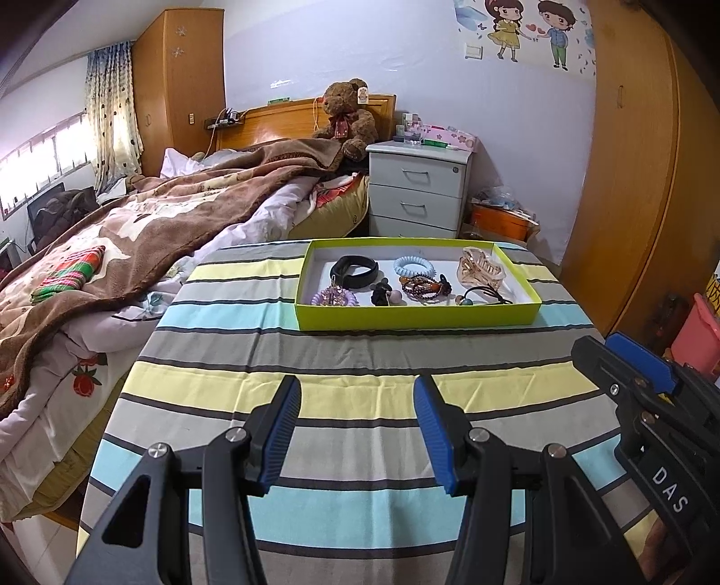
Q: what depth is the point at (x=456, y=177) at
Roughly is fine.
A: Roughly 91 cm from the viewpoint.
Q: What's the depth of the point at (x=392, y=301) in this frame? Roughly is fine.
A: Around 31 cm.
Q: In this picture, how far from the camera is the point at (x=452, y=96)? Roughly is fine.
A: I'd say 105 cm.
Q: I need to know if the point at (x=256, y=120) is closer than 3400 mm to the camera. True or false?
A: true
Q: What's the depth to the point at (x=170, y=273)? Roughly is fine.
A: 49 cm or so.
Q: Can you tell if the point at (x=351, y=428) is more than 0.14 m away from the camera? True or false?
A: true
